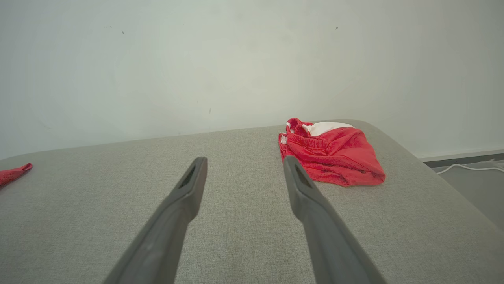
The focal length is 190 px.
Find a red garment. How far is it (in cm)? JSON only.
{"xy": [335, 154], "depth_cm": 31.4}
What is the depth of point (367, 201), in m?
0.267
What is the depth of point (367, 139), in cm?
41.0
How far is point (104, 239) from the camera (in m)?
0.239
